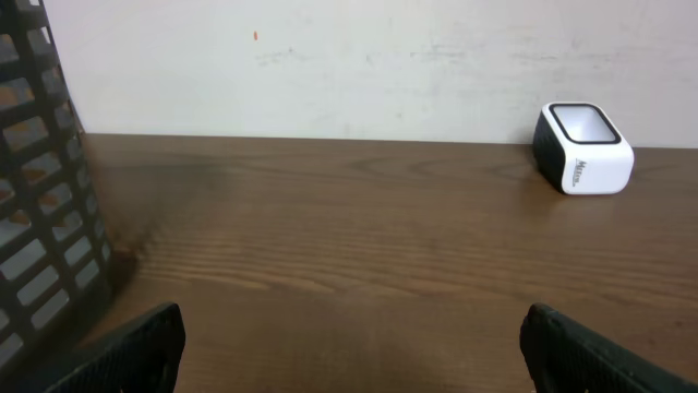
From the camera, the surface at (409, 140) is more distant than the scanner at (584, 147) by 177 mm.
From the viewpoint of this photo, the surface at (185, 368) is 260 mm away.
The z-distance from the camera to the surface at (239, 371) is 258 mm.
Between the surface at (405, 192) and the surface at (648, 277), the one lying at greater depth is the surface at (405, 192).
